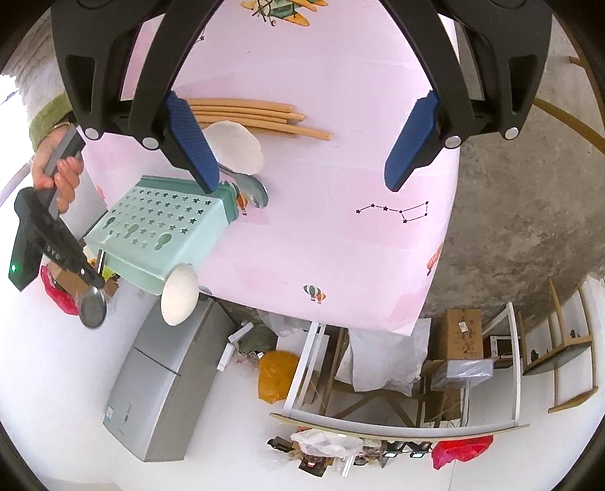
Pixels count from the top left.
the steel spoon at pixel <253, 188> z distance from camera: 0.253 m
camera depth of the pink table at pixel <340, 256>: 0.314 m
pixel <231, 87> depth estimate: 0.176 m
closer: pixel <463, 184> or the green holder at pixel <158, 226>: the green holder at pixel <158, 226>
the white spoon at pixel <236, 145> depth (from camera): 0.227 m
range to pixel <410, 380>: 1.015 m
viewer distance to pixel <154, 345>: 1.582 m
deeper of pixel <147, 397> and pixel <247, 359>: pixel <247, 359>
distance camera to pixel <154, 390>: 1.314 m
